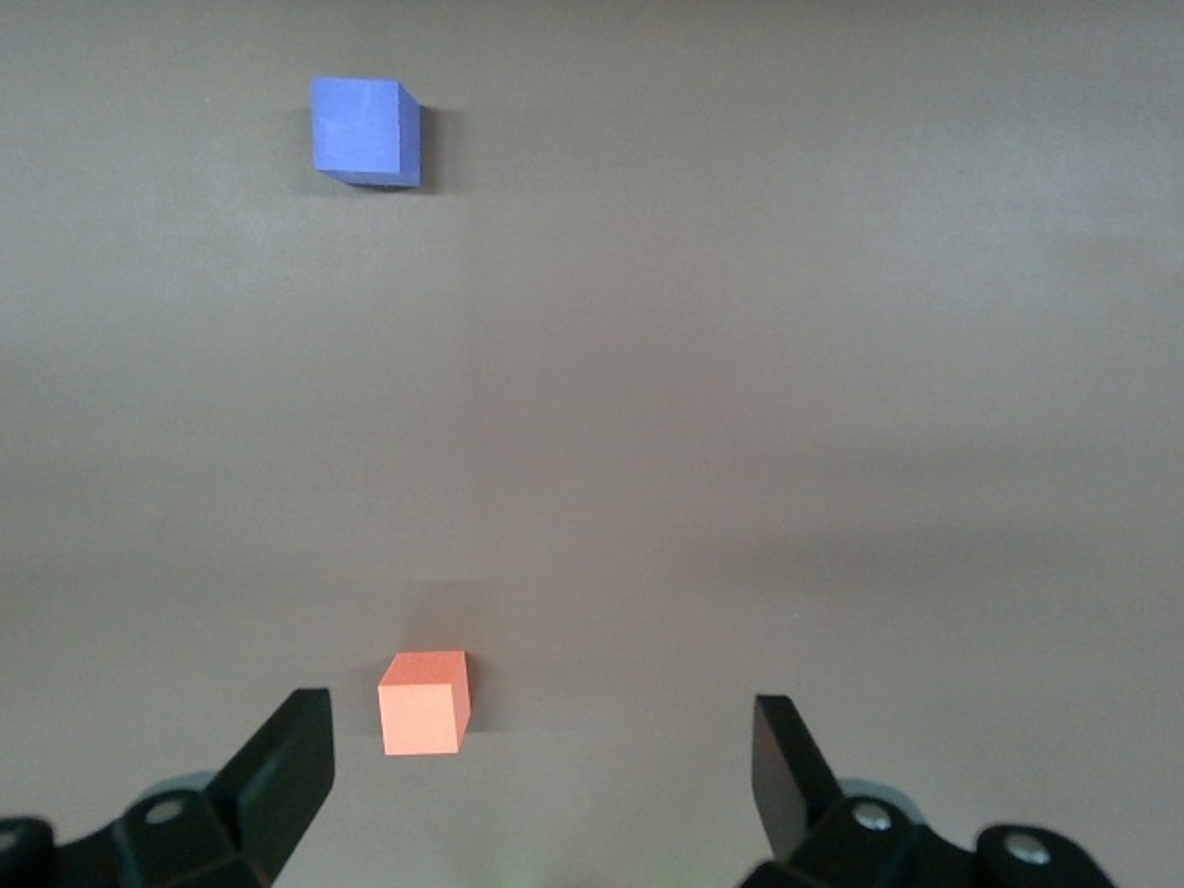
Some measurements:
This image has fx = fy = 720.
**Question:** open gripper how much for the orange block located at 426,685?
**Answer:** 3 inches

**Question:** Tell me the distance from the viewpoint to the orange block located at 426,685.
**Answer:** 23 inches

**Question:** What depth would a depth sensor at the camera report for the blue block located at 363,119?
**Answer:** 19 inches

